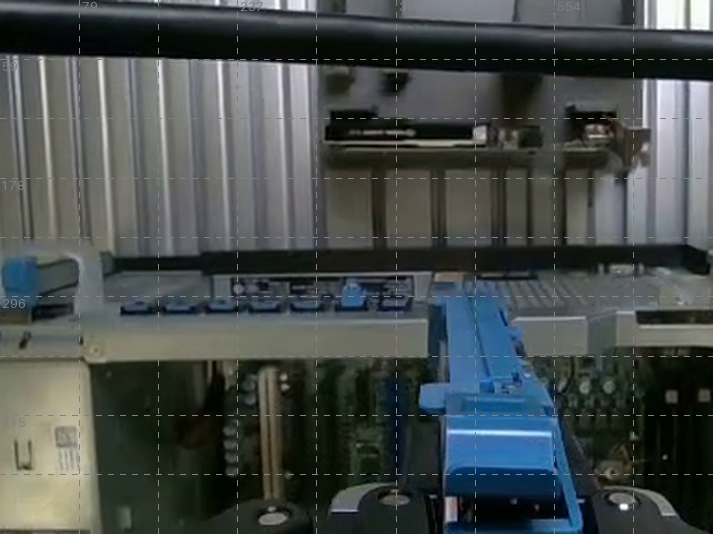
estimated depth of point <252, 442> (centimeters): 49.5
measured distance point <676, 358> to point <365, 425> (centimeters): 20.6
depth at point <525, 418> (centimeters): 12.1
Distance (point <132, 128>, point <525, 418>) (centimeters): 43.2
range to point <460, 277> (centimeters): 45.8
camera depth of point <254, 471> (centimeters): 49.5
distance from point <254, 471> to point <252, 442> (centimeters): 2.0
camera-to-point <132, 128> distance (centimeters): 49.8
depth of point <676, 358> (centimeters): 44.8
